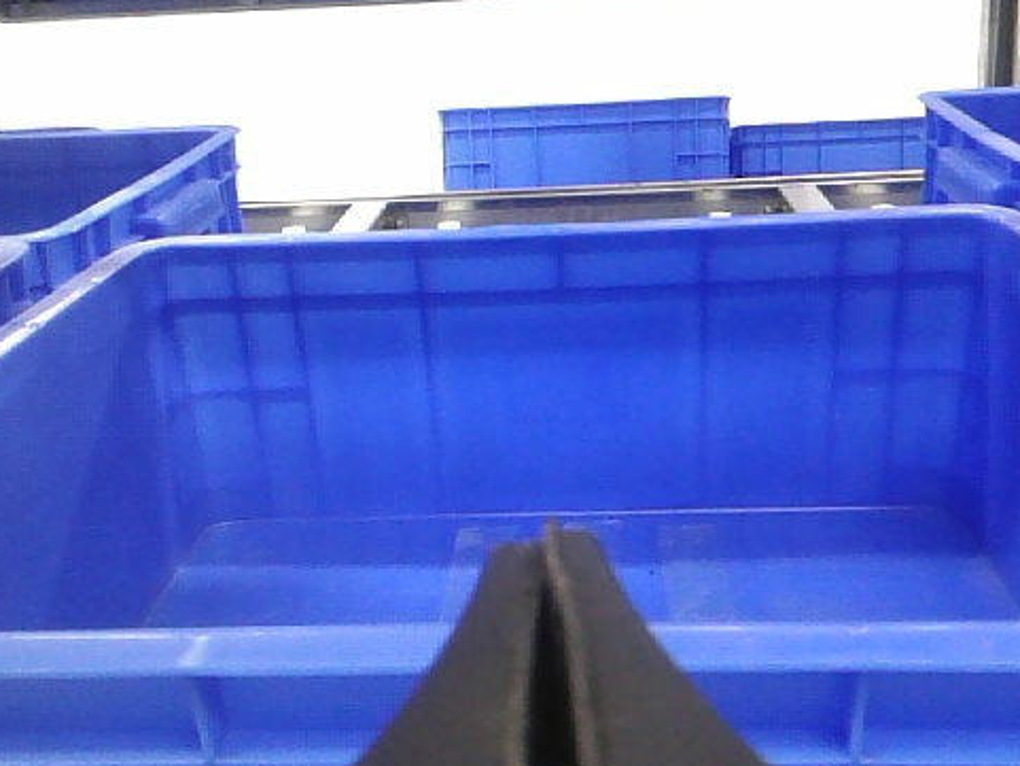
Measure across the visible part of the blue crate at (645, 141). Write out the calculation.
Actual span ≈ 42.3 cm
Opposite edges: (443, 150), (729, 137)
Apparent span = √((729 − 443)² + (150 − 137)²) = 286 px
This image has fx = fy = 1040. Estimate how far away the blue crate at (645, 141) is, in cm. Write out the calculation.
Depth = focal length × actual span ÷ apparent span = 1040 × 42.3 ÷ 286 = 153.8 cm
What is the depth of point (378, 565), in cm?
52.8
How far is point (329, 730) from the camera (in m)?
0.227
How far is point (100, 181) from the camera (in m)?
0.849
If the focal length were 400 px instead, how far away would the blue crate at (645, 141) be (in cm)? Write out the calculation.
Depth = focal length × actual span ÷ apparent span = 400 × 42.3 ÷ 286 = 59.2 cm
